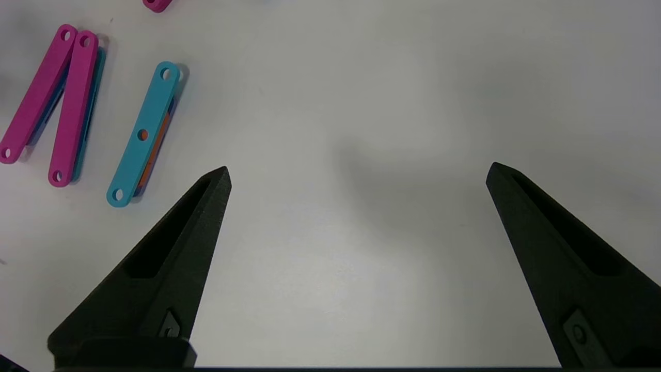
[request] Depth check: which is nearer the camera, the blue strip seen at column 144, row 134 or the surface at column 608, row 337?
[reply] It's the surface at column 608, row 337.
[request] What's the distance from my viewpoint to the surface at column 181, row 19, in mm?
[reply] Its depth is about 268 millimetres.
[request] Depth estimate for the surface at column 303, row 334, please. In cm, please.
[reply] 23.5 centimetres from the camera.
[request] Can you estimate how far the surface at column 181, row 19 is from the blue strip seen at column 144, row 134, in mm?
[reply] Roughly 97 millimetres.
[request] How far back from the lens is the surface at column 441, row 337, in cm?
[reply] 21.7 centimetres or so.
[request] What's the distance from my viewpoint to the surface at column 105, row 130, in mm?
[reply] Approximately 277 millimetres.
